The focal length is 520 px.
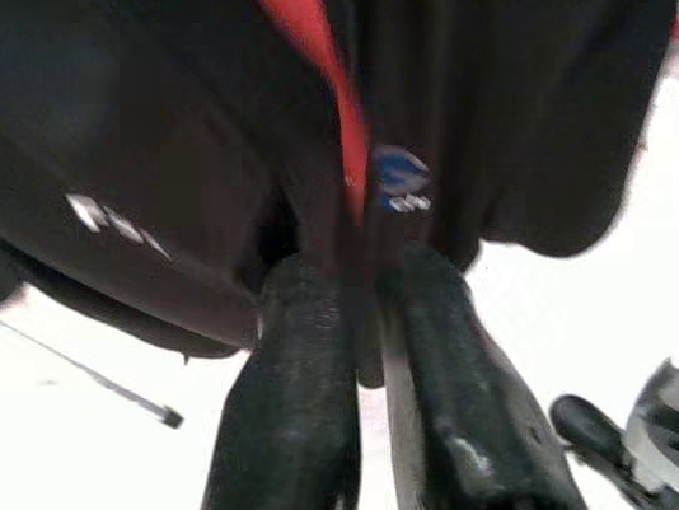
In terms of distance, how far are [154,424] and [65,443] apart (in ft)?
0.518

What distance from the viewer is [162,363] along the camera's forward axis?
889mm

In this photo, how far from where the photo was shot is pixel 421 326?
0.069m

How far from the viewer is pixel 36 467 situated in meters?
0.845

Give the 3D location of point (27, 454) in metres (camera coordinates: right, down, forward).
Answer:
(-0.527, 0.337, 0.855)

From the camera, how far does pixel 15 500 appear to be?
2.719ft

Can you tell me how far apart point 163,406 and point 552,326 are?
651 mm

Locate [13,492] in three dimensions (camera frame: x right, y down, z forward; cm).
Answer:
(-53.7, 39.2, 83.5)

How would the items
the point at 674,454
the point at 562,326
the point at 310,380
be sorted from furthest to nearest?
the point at 562,326 → the point at 674,454 → the point at 310,380

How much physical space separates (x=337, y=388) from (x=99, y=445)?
36.60 inches

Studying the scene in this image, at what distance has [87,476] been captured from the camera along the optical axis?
2.720 ft

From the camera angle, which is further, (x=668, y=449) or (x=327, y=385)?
(x=668, y=449)

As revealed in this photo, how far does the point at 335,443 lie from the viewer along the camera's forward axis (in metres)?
0.057

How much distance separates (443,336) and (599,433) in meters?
0.768

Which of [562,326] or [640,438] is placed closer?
[640,438]

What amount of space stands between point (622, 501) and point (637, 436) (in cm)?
29.5

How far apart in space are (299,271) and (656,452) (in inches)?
19.15

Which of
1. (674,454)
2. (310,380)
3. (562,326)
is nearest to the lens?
(310,380)

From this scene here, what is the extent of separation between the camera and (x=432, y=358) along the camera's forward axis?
0.208ft

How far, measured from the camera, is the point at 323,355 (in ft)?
0.212

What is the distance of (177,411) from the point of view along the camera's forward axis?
853mm

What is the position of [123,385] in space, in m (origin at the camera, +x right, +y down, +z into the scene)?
(-0.373, 0.226, 0.880)
